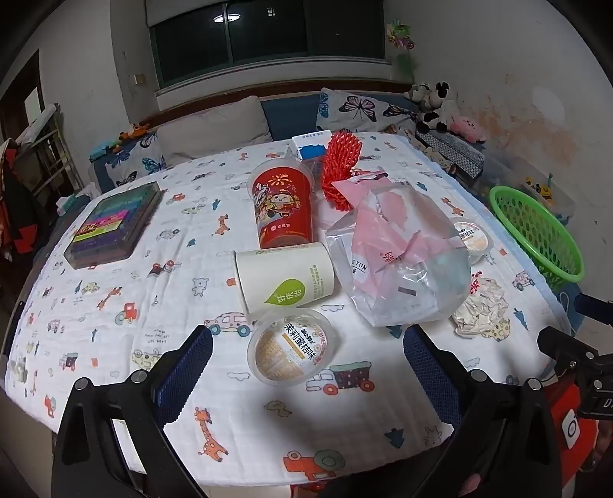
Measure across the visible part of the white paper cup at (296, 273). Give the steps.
True size ≈ 8.3 cm
Edges: (237, 285), (332, 266)
Size in pixels = √((332 − 237)² + (285 − 266)²) = 97 px
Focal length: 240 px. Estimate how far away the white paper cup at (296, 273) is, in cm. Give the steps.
Distance = focal length × true size / size in pixels = 240 × 8.3 / 97 = 20.5 cm
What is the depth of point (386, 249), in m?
0.168
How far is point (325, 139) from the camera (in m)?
0.309
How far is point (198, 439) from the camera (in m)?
0.141
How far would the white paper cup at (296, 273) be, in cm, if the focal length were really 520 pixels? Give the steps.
Distance = focal length × true size / size in pixels = 520 × 8.3 / 97 = 44.5 cm
